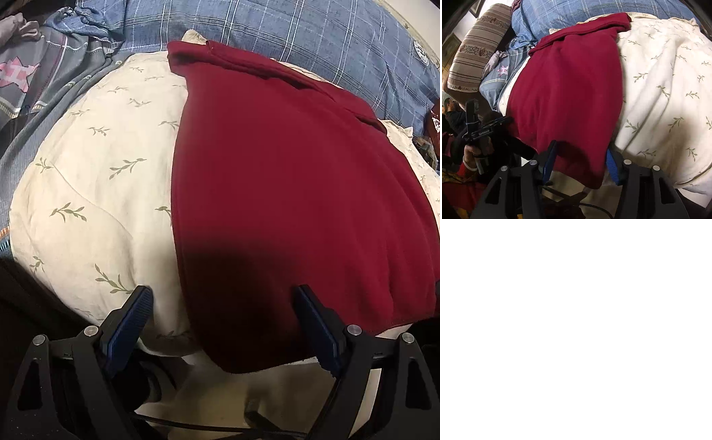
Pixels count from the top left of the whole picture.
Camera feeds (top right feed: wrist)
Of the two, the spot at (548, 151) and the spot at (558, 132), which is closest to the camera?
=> spot at (548, 151)
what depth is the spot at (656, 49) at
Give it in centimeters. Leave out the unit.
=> 9.7
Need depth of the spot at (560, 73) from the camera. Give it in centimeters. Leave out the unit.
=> 15.3
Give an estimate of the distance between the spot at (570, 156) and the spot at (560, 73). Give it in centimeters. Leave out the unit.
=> 12.2
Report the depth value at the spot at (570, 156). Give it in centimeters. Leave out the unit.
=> 12.1
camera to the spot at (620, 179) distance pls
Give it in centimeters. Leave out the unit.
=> 6.1
